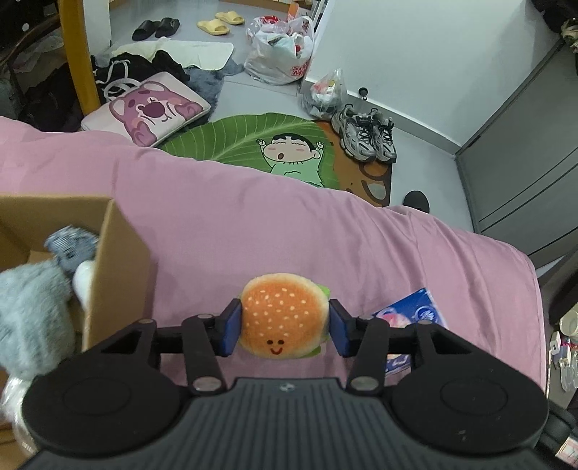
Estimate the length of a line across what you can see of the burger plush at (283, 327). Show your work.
Actual span ≈ 4.3 cm
Opposite edges: (283, 359), (285, 273)
Apparent span = √((285 - 283)² + (359 - 273)²) = 86 px
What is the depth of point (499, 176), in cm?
84.6
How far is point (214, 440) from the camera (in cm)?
4.1
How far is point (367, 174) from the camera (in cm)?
89.1
